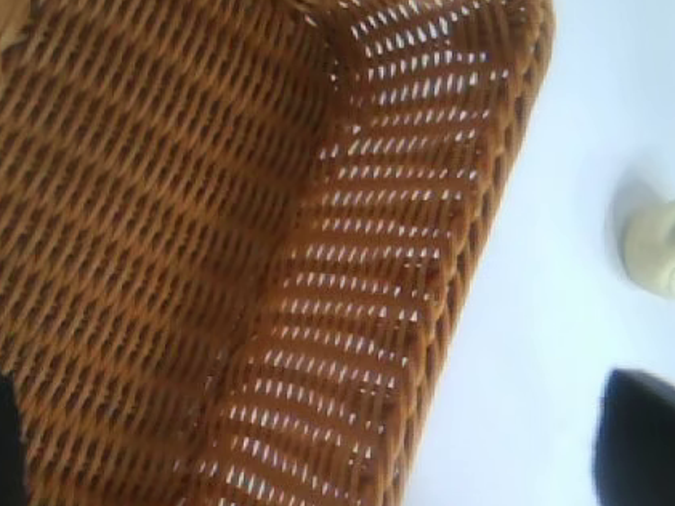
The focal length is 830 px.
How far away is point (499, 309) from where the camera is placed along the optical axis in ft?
1.375

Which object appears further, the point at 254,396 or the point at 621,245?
the point at 621,245

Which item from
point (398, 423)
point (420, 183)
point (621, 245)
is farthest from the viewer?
point (621, 245)

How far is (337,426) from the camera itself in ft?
0.921

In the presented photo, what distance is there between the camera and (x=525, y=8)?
0.959ft

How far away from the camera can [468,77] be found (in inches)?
12.07

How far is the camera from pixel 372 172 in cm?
32.3

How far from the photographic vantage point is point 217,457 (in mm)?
311

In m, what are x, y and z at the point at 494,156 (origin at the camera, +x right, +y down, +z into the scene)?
(0.054, -0.033, 0.284)

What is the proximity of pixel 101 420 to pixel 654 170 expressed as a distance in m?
0.339

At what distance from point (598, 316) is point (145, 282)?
0.870 feet

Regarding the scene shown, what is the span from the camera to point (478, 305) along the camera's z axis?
1.348 feet

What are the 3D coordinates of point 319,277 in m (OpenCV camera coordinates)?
(-0.007, 0.010, 0.318)

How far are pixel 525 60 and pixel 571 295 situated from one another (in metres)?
0.188

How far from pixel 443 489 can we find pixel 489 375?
6.0cm

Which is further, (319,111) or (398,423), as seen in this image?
(319,111)

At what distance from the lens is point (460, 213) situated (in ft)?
0.924

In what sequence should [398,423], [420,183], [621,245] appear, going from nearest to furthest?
[398,423] → [420,183] → [621,245]

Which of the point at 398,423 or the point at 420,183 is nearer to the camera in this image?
the point at 398,423

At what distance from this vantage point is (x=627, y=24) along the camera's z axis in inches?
18.02

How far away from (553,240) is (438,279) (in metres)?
0.181

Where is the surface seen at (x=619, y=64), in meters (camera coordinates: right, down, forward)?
(0.153, -0.102, 0.456)

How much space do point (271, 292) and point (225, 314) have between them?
0.021 meters
